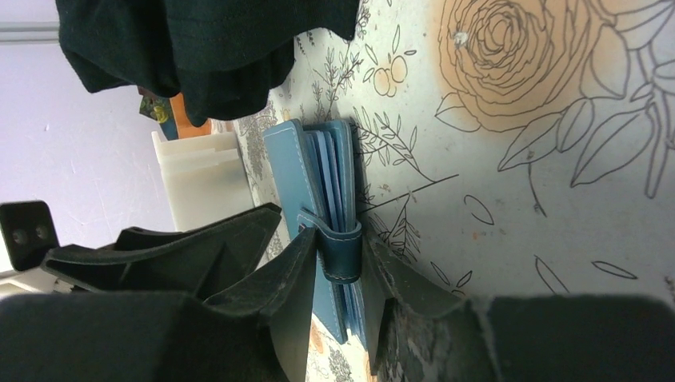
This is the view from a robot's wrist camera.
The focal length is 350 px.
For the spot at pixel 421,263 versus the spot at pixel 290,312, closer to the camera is the spot at pixel 290,312.
